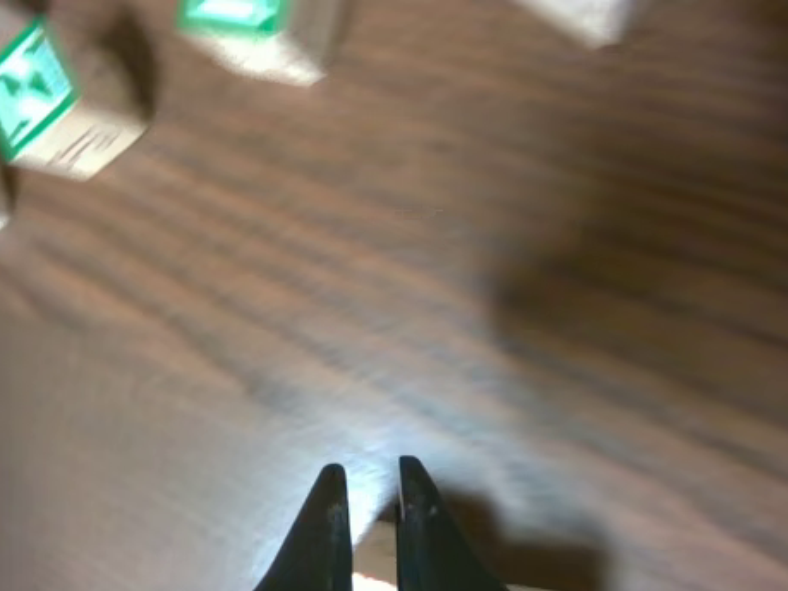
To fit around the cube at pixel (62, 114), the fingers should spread 4.7cm.
